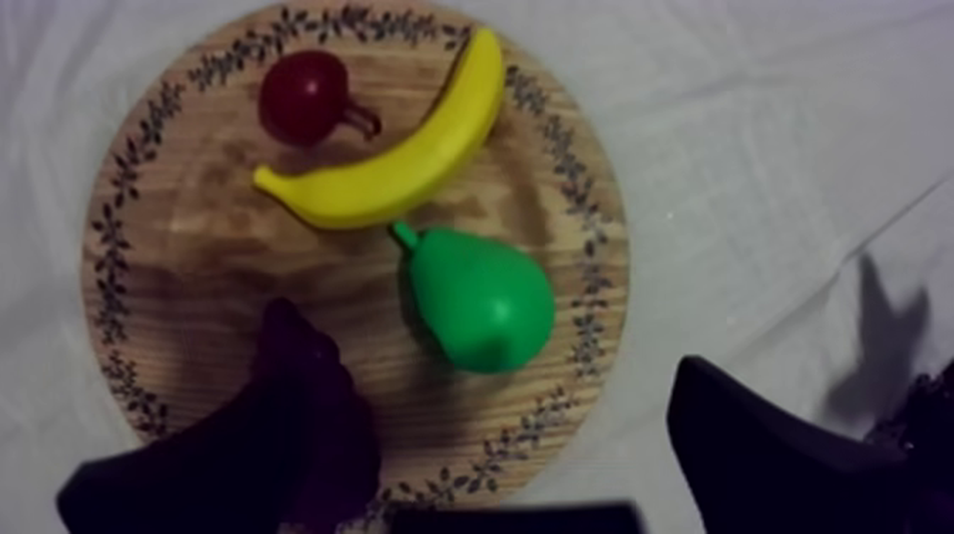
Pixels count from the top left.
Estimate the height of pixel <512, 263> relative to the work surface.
5.4 centimeters
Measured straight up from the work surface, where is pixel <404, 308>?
0.0 centimeters
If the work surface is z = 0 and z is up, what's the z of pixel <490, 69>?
3.9 centimeters
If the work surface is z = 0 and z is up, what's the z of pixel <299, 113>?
3.5 centimeters
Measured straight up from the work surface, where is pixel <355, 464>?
4.9 centimeters
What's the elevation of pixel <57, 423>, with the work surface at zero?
0.0 centimeters
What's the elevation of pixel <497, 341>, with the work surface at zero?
5.6 centimeters
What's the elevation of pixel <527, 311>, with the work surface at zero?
5.9 centimeters
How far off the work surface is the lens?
31.1 centimeters
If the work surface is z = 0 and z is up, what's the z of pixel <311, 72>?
4.6 centimeters
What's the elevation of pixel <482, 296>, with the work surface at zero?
5.8 centimeters
